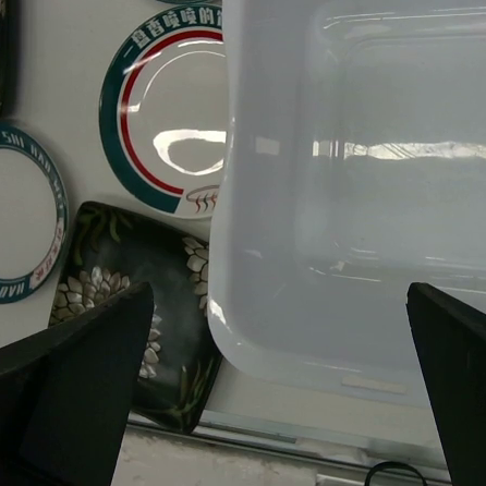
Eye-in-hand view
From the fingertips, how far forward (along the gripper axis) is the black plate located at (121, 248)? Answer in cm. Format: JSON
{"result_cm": 19.7}
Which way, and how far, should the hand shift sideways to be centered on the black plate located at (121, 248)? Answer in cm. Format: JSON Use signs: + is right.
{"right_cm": -16.3}
